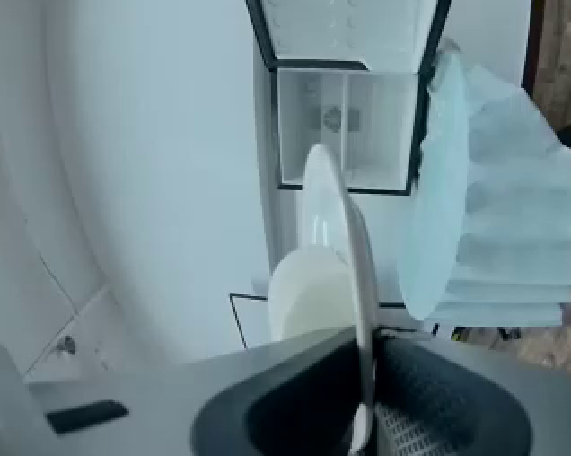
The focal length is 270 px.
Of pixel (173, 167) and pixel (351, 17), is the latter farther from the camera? no
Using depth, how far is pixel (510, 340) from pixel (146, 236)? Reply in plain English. Estimated: 91.8 inches.
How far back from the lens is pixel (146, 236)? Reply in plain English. It's 74.1 inches away.
